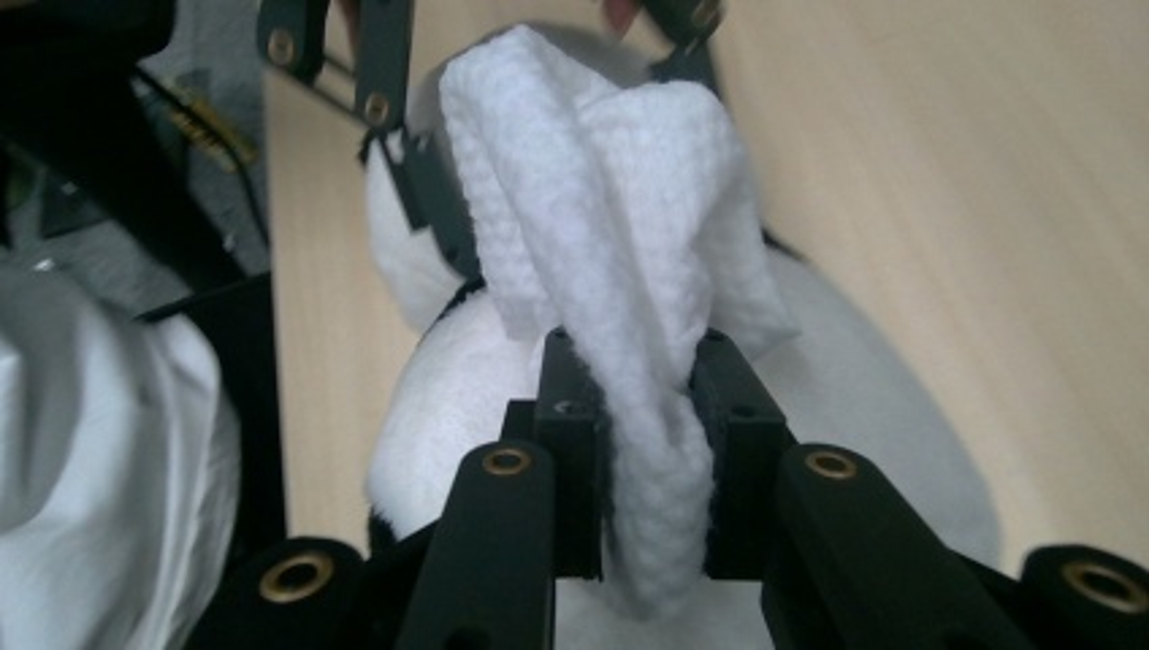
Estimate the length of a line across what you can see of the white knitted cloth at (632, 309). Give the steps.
Physical span ≈ 4.9 cm
Edges: (519, 340), (767, 273)
Span in the image = √((767 − 519)² + (340 − 273)²) = 257 px
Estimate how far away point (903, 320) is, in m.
0.243
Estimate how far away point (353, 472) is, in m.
0.244
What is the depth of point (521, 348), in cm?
11.3
